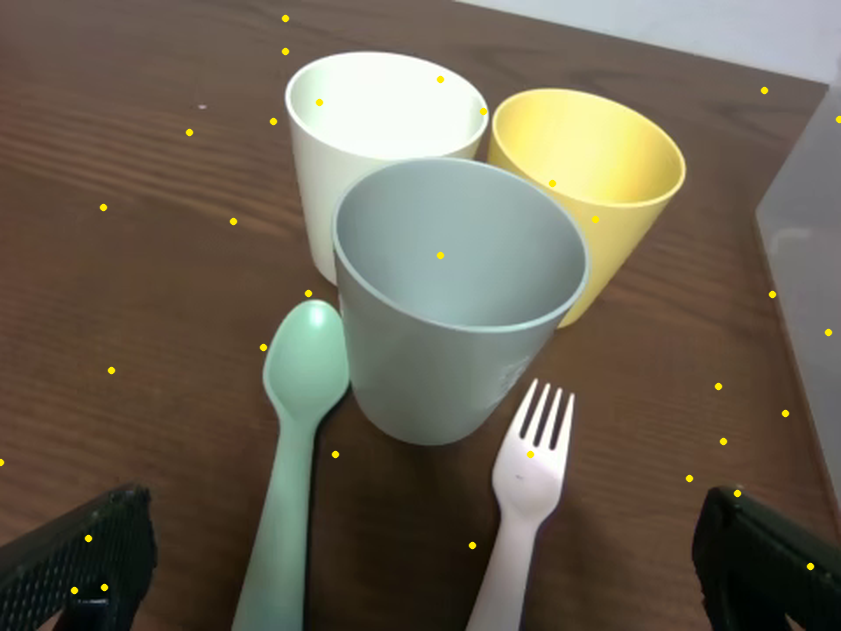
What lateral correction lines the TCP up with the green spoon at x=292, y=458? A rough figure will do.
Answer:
4 centimeters to the left
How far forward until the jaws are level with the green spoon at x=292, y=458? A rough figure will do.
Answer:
roughly 8 centimeters
